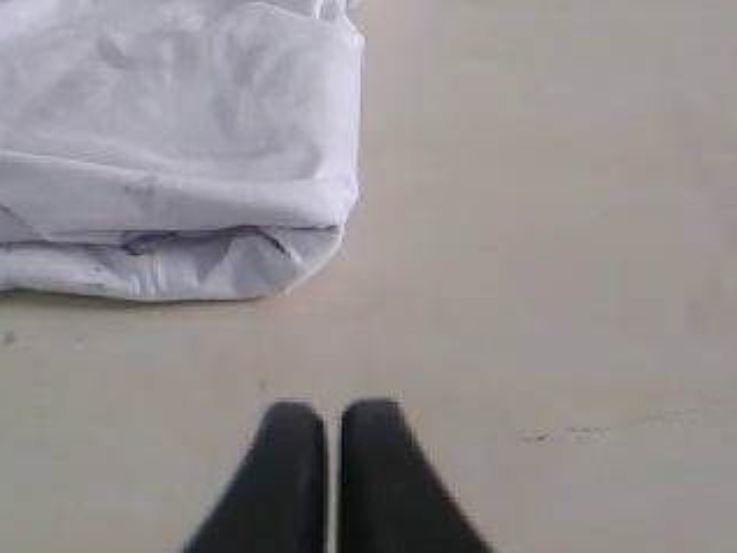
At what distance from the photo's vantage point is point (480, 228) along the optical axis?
0.433 metres

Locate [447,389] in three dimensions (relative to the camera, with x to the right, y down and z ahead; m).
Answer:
(0.025, 0.036, 0.371)

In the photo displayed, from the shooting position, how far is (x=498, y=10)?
22.30 inches

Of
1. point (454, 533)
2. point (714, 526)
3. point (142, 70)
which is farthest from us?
point (142, 70)

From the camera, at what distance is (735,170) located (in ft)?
1.503

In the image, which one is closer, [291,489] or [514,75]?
[291,489]

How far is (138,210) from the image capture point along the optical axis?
1.286ft

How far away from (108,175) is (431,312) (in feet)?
0.399

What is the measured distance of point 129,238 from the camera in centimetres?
40.2

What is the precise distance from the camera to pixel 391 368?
378mm

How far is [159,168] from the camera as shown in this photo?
409mm

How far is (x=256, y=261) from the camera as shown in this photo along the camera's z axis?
0.395 metres

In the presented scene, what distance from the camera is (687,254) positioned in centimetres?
41.9

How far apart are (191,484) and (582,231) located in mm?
176

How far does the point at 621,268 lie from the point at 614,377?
2.18 inches

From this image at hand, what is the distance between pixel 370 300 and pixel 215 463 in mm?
85

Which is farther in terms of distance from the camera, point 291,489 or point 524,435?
point 524,435

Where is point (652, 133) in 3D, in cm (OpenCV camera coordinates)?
(11.9, -6.0, 47.9)

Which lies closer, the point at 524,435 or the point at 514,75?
the point at 524,435

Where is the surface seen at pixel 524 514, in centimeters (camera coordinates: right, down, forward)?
(4.4, 6.7, 33.4)

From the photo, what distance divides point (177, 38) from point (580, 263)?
0.606ft

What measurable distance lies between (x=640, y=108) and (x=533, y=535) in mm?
232

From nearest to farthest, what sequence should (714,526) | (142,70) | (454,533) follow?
(454,533) → (714,526) → (142,70)
